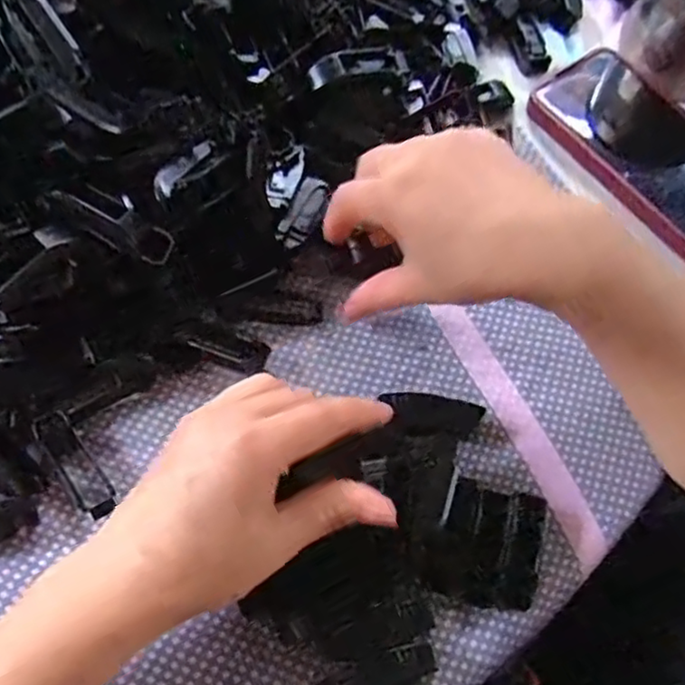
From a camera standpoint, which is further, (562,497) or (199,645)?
(562,497)

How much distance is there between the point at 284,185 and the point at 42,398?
0.16 metres

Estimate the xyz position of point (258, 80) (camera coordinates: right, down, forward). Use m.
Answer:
(-0.044, -0.134, 0.361)

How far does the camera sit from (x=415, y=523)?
0.30 meters

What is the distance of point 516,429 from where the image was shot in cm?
33.2

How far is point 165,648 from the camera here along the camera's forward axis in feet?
0.89

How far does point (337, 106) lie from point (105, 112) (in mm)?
119

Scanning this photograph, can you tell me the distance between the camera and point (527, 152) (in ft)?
1.41

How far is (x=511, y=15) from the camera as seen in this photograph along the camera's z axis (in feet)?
1.52

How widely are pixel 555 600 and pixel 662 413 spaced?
0.10 metres

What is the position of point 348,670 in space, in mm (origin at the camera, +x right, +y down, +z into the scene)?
(3, 149, 272)

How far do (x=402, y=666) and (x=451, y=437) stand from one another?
114 mm

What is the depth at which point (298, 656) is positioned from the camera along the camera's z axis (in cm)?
27.3

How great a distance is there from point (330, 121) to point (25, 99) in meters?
0.15

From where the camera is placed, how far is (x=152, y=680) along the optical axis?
26.4 centimetres

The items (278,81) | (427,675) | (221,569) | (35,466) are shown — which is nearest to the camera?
(221,569)

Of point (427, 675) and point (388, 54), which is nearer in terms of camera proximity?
point (427, 675)

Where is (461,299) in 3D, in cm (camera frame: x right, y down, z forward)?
(5.4, -1.8, 29.5)

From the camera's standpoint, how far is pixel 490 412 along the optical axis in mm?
335

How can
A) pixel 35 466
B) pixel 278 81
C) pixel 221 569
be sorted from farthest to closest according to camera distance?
pixel 278 81 → pixel 35 466 → pixel 221 569

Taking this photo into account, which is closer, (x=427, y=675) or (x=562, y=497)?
(x=427, y=675)

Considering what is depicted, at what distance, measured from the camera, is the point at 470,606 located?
286 millimetres

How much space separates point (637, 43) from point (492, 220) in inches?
10.99
